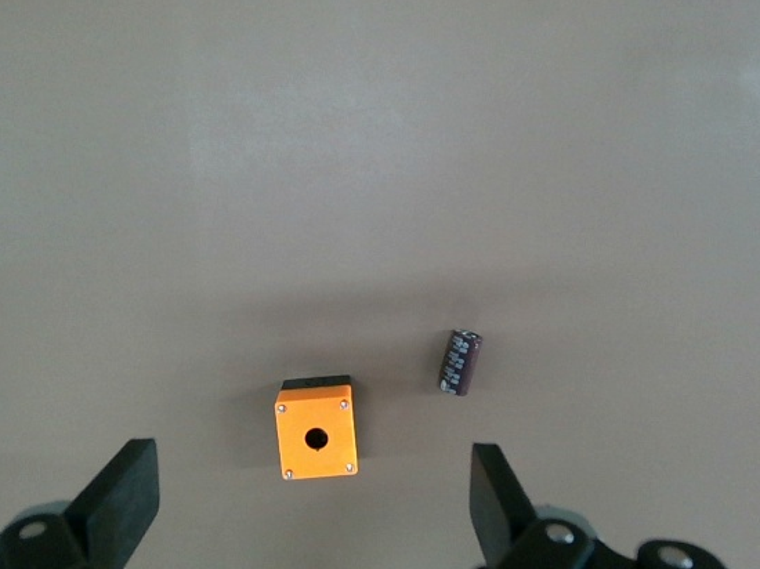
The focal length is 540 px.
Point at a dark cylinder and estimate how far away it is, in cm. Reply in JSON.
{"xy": [462, 362], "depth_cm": 53.5}
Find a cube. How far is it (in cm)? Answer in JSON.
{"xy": [318, 434], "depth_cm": 52.1}
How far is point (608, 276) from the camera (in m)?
0.552
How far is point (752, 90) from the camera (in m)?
0.532
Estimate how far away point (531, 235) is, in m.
0.547
